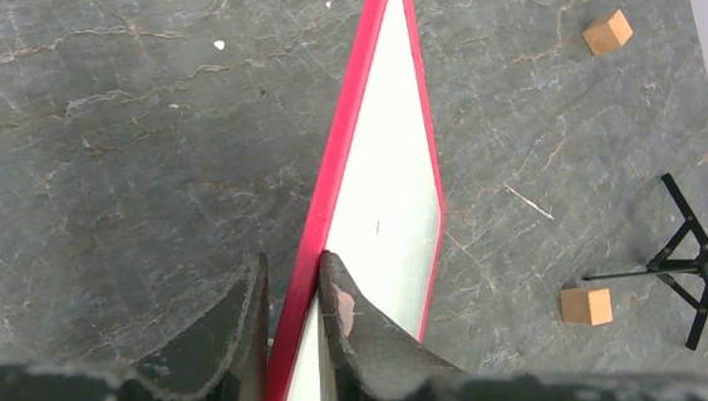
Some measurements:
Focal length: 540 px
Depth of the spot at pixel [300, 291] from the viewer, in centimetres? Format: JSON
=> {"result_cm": 13.9}
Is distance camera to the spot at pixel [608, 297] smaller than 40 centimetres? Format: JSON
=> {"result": false}
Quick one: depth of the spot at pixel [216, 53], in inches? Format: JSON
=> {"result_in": 14.0}
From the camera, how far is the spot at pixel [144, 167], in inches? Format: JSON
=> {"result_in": 12.7}
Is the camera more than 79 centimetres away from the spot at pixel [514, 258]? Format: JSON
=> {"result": false}
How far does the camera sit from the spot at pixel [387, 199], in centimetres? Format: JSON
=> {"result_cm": 21.6}
